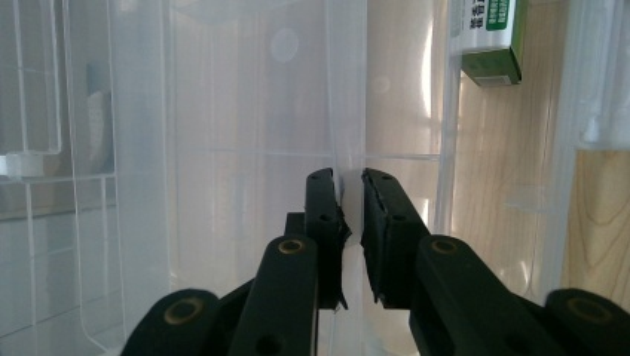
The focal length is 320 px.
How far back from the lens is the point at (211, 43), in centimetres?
21.9 cm.

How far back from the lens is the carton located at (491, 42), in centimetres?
14.5 cm.

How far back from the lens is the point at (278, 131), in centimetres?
19.8 cm.

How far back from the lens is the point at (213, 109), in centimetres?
22.2 cm.

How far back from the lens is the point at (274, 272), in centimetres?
6.6 cm.

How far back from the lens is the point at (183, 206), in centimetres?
24.5 cm.

